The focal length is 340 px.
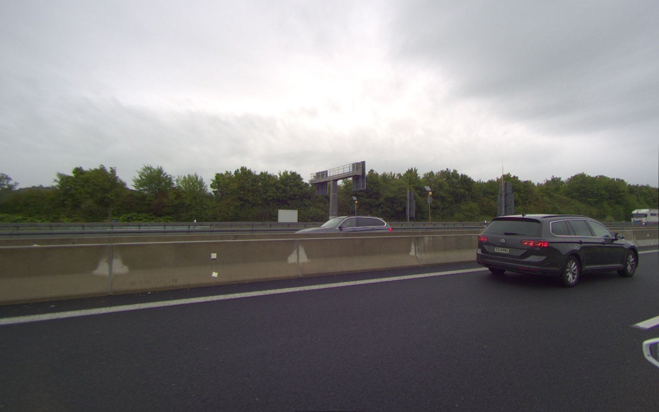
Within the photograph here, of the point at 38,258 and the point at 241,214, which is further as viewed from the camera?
the point at 241,214

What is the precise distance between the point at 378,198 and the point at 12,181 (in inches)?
2676

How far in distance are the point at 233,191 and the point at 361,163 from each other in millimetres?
36465

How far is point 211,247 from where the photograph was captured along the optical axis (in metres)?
6.62

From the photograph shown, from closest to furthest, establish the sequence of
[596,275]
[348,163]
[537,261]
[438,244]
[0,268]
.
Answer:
[0,268] → [537,261] → [596,275] → [438,244] → [348,163]

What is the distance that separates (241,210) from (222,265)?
2374 inches

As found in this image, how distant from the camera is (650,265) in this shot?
378 inches

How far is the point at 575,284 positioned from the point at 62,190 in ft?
247

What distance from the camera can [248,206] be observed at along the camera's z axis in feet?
216

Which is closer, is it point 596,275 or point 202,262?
point 202,262

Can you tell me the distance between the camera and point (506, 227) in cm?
659

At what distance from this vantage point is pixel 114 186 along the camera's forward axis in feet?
144

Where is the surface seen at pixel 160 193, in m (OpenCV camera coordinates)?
(-32.06, -2.77, 63.20)

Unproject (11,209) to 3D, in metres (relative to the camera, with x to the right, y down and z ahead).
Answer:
(-55.05, 0.20, 58.00)

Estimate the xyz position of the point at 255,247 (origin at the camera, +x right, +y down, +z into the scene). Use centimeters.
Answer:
(-160, 77, 704)

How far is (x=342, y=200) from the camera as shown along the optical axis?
230ft

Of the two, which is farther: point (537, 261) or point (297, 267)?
point (297, 267)

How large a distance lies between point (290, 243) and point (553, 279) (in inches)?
231

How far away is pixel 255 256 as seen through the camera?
7061mm

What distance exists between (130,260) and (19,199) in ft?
237

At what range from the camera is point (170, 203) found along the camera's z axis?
63028 mm

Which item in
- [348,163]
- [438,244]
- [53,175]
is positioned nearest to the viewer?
[438,244]

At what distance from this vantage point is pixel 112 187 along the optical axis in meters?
43.4
